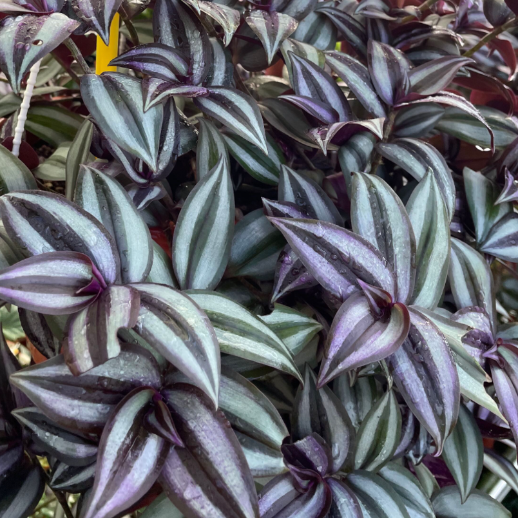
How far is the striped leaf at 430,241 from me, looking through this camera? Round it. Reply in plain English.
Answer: Roughly 12 inches from the viewpoint.
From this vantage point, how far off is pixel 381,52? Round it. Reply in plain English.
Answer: About 15 inches.
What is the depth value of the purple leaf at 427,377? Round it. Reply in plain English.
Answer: I'd say 11 inches.
